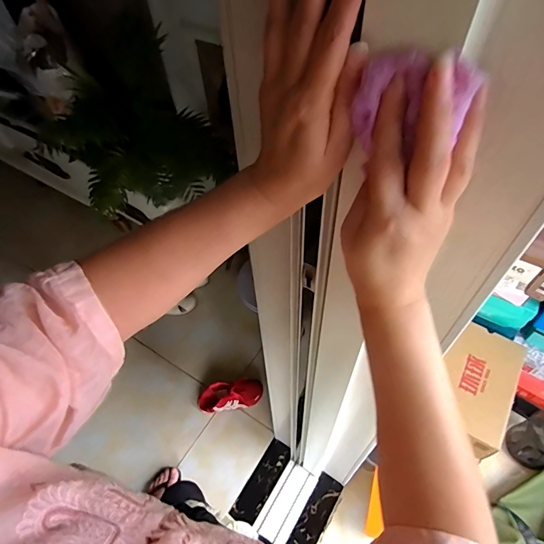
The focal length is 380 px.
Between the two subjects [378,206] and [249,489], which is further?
[249,489]

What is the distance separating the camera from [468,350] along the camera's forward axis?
1.044 metres

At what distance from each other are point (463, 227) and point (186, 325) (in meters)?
1.348

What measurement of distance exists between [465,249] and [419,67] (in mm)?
171

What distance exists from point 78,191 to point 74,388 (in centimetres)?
181.1

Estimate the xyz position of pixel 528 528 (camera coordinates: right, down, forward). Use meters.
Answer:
(0.740, 0.740, 1.093)

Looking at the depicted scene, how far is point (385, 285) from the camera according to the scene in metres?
0.286

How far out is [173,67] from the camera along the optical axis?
4.720 ft

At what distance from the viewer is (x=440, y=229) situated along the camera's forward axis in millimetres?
263

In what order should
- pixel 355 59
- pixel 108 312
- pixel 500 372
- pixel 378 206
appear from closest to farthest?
pixel 355 59 → pixel 378 206 → pixel 108 312 → pixel 500 372

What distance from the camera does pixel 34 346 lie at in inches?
10.25

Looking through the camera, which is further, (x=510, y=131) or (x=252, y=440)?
(x=252, y=440)

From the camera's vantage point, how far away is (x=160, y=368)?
142.0 cm

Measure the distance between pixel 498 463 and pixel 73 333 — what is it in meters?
1.387

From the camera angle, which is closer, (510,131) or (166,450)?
(510,131)

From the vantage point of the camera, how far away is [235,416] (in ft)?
4.386

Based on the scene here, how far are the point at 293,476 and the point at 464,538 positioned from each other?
3.604ft

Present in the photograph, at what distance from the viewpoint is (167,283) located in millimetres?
315

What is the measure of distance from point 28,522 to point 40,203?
226.6 centimetres

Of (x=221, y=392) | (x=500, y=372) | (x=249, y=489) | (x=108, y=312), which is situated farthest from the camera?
(x=221, y=392)

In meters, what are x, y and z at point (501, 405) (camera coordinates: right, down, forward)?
(0.570, 0.330, 0.938)

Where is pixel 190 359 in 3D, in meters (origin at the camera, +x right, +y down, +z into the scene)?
(-0.313, 0.338, 1.458)

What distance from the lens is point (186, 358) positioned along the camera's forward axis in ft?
4.772
